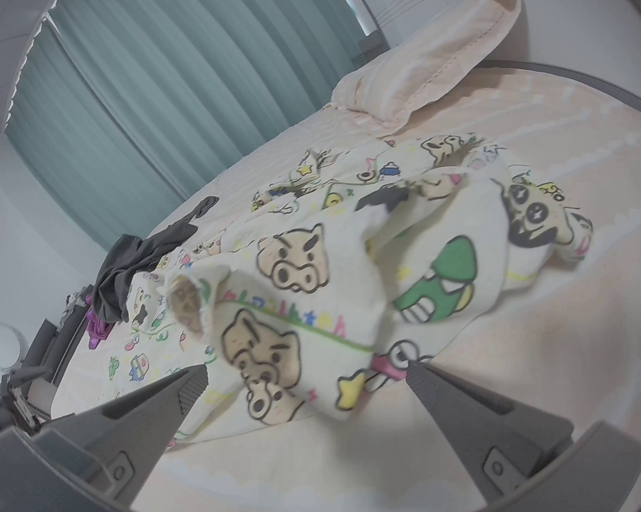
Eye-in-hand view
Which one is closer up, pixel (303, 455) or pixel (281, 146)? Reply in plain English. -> Pixel (303, 455) is nearer.
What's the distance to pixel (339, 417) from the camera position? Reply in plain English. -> Its depth is about 8.2 centimeters.
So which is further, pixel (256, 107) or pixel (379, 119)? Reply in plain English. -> Probably pixel (256, 107).
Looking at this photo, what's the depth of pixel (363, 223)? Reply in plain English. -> Close to 9.1 centimeters.
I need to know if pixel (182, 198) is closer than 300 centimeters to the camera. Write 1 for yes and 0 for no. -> 1
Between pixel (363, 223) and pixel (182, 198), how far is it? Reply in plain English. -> 194.5 centimeters or so.
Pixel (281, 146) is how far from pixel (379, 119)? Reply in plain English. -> Close to 43.0 centimeters.
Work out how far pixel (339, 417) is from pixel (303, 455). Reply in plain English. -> About 2.5 centimeters apart.
